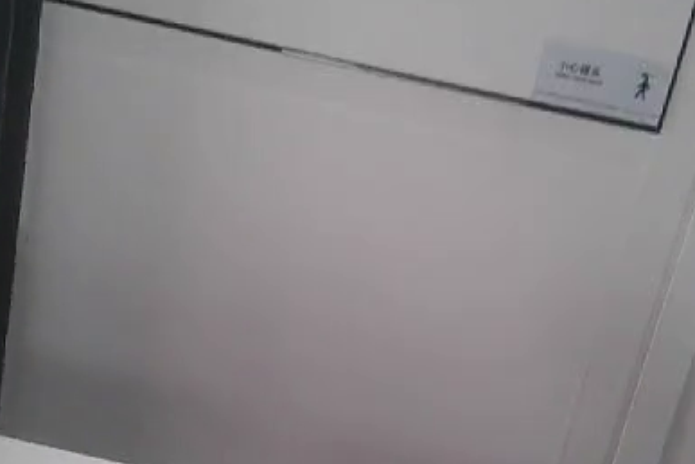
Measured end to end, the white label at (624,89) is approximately 14.4 centimeters.
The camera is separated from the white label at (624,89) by 100.9 centimeters.
